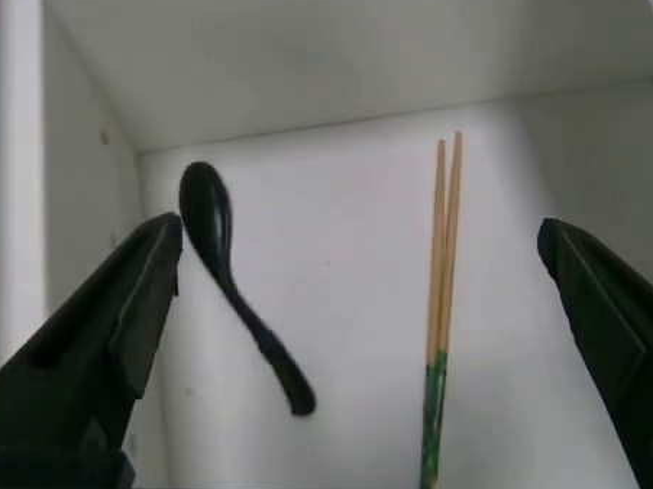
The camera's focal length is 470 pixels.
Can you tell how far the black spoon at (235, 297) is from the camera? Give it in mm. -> Roughly 296 mm.
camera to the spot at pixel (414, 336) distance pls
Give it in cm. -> It's 29 cm away.
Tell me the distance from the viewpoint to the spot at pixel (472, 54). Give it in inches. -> 12 in.
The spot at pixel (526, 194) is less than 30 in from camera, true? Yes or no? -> Yes.
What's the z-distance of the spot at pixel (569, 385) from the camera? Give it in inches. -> About 11 in.
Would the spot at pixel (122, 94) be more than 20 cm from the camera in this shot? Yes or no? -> Yes.
